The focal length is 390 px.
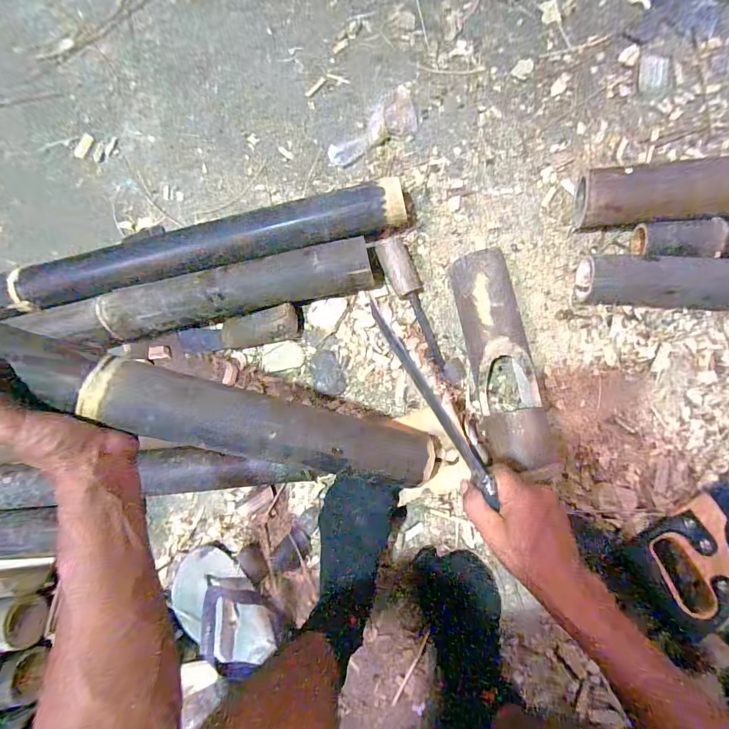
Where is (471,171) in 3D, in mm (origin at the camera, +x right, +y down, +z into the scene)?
(162, -288, 592)

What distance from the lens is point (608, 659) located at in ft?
1.397

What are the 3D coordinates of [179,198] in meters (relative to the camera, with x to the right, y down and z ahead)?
(-0.290, -0.261, 0.648)

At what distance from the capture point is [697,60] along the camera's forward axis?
56.9 centimetres

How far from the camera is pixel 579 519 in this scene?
495 millimetres

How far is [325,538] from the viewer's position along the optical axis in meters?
0.515

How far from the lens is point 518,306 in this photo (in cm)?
55.9

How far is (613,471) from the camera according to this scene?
1.661ft

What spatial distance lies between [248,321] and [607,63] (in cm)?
66.0

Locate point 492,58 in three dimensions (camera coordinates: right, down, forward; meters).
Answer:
(0.198, -0.465, 0.609)

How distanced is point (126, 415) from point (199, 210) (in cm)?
40.3

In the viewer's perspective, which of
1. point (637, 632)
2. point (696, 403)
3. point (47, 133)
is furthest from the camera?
point (47, 133)

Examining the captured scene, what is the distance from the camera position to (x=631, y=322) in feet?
1.741

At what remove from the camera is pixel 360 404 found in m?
0.565

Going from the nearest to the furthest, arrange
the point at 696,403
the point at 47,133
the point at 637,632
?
the point at 637,632 → the point at 696,403 → the point at 47,133

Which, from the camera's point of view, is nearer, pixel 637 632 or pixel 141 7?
pixel 637 632

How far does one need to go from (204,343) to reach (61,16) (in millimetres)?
604

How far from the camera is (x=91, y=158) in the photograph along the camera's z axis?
2.203 ft

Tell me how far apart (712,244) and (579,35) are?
383 mm

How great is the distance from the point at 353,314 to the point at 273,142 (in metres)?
0.306

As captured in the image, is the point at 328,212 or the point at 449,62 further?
the point at 449,62

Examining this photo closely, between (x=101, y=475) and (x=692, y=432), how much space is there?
2.222 feet

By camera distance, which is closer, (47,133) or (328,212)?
(328,212)
